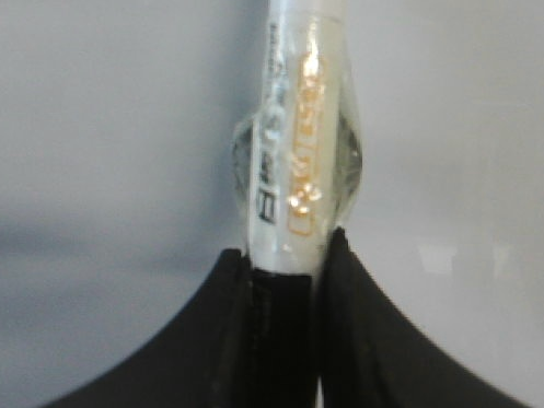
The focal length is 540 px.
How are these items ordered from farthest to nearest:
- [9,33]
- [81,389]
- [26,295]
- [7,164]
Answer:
[26,295], [7,164], [9,33], [81,389]

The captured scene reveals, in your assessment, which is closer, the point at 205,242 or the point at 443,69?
the point at 443,69

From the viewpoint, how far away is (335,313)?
98mm

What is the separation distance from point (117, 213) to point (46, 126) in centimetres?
3.4

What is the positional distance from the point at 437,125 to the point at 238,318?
0.104 metres

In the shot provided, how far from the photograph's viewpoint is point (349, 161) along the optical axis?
0.120 metres

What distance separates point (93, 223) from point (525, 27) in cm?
14.4

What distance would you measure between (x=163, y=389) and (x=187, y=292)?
0.123m

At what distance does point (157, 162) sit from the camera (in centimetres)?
16.2

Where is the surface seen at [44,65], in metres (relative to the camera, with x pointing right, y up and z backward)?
(-0.062, 0.038, -0.147)

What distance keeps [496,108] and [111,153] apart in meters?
0.119

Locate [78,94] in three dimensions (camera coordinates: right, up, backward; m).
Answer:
(-0.054, 0.031, -0.152)

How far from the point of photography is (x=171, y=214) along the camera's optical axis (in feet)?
0.565

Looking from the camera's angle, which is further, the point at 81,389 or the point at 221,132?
the point at 221,132

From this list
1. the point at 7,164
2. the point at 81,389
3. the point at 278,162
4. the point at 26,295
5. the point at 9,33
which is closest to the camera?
the point at 81,389

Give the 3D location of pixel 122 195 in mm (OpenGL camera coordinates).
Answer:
(-46, 3, -168)

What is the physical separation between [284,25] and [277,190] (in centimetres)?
3.3

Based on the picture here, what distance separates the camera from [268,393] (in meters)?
0.112

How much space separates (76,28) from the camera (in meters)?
0.142

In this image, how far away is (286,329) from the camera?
0.358 ft

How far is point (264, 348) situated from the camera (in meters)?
0.111

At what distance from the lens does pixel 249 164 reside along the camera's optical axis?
123 mm

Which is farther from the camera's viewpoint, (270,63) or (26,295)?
(26,295)
